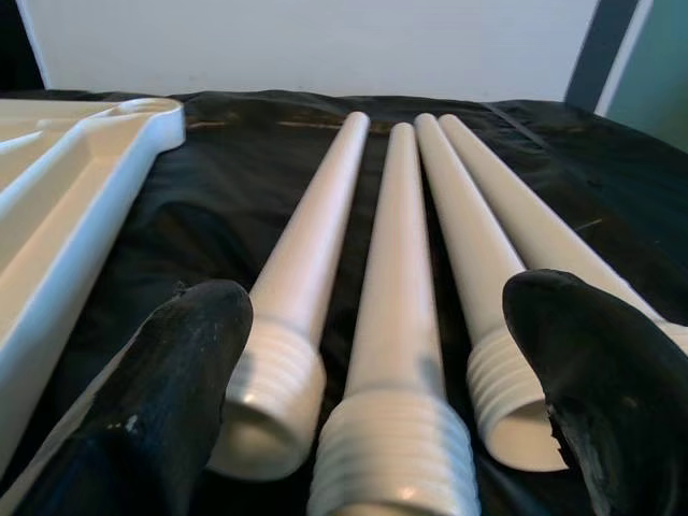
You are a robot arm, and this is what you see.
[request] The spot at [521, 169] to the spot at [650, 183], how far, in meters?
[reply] I get 0.115 m.
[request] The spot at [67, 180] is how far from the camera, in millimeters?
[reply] 297 mm or so.
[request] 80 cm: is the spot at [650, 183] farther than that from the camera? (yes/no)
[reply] No.
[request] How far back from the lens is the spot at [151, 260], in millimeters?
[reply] Around 233 mm.
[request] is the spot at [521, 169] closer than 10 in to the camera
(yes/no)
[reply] No.
